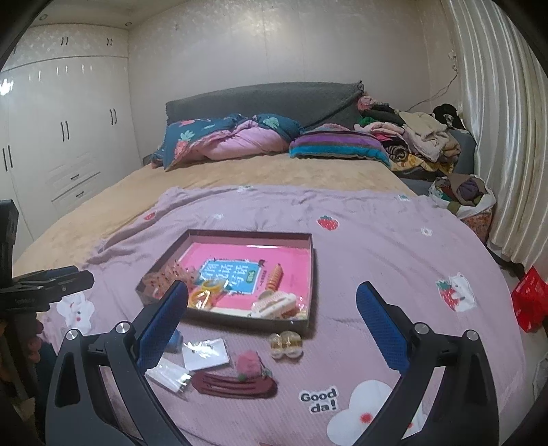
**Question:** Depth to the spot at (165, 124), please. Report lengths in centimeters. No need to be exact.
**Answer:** 224 centimeters

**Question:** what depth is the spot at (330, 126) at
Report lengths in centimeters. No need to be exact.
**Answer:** 150 centimeters

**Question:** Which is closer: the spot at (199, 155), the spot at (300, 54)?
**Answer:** The spot at (199, 155)

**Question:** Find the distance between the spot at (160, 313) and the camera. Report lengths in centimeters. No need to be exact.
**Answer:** 8 centimeters

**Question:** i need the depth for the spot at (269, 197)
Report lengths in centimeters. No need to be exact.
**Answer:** 71 centimeters

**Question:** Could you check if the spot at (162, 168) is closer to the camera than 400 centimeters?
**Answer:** Yes

